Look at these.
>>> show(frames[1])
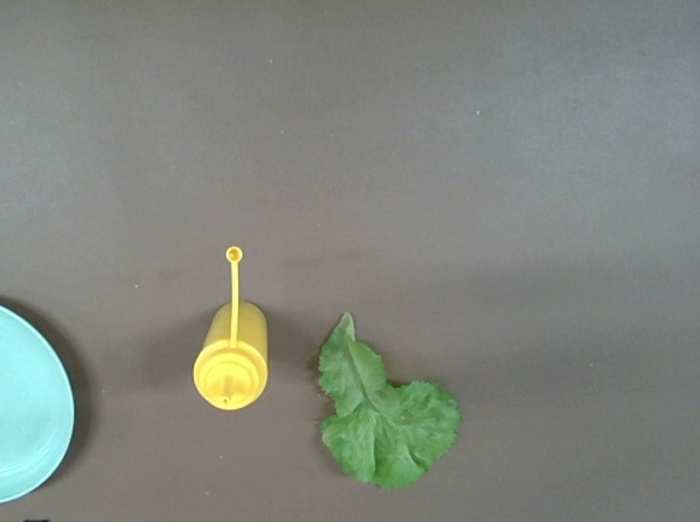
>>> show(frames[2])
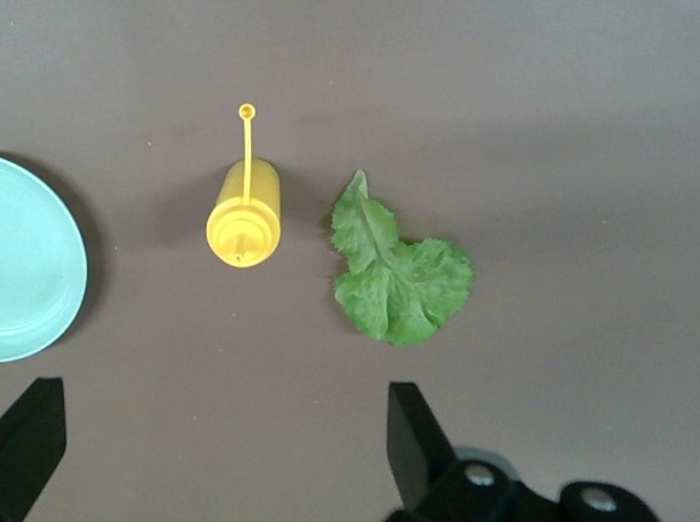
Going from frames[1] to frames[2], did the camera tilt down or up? down
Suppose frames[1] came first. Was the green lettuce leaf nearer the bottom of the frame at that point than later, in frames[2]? yes
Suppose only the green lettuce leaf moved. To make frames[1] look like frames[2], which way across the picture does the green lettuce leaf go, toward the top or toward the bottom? toward the top
